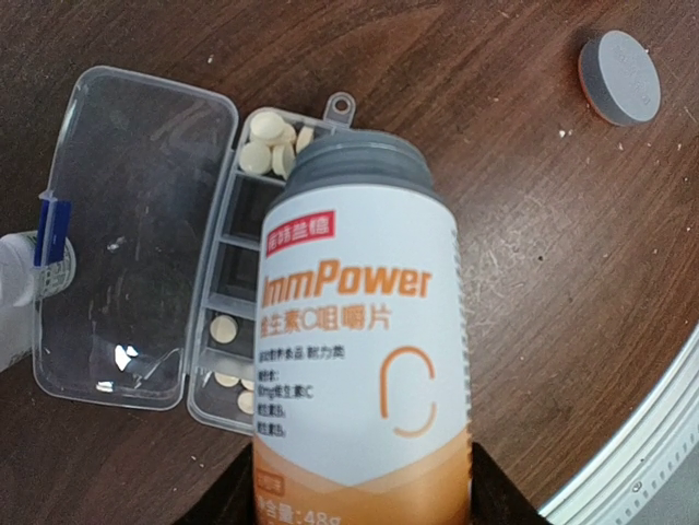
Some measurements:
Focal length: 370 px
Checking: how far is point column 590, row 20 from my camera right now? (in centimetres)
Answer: 14.7 centimetres.
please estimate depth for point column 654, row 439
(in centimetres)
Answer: 20.4 centimetres.
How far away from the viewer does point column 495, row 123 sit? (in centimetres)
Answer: 15.0 centimetres.
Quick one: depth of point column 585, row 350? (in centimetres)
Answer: 17.7 centimetres.
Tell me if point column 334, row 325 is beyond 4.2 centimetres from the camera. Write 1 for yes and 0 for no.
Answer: 1
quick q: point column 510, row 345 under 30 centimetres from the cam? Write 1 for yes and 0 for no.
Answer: 1
